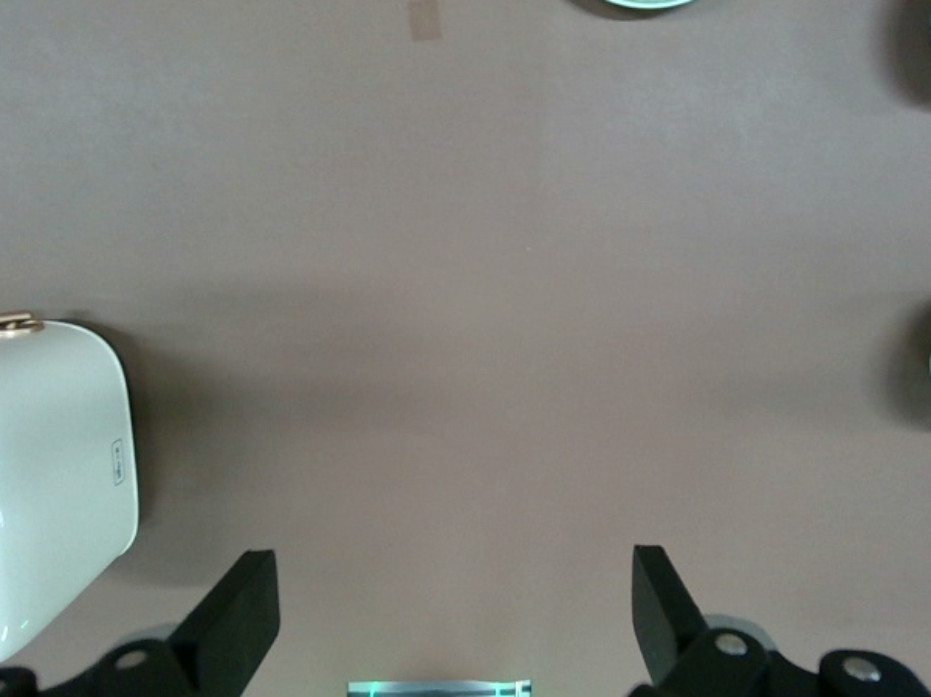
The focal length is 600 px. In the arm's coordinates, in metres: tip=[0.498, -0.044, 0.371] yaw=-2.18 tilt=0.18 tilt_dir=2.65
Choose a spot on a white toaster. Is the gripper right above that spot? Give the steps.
White toaster: pixel (65, 471)
Spot straight below the gripper: (474, 291)
Offset right in the picture ≈ -0.317 m
Offset up in the picture ≈ -0.114 m
Picture right, in the arm's axes = (cos(yaw), sin(yaw)) = (cos(-2.18), sin(-2.18)) = (-0.572, -0.820)
Picture up, in the arm's axes = (-sin(yaw), cos(yaw)) = (0.820, -0.572)
Move = offset right × picture right + offset up × picture up = -0.317 × (-0.572, -0.820) + (-0.114) × (0.820, -0.572) = (0.088, 0.325) m
Target = tip + move = (0.498, -0.044) + (0.088, 0.325) = (0.586, 0.281) m
Distance to move = √(0.088² + 0.325²) = 0.337 m
Lined up (within 0.02 m)? 0.337 ≥ 0.02, so no
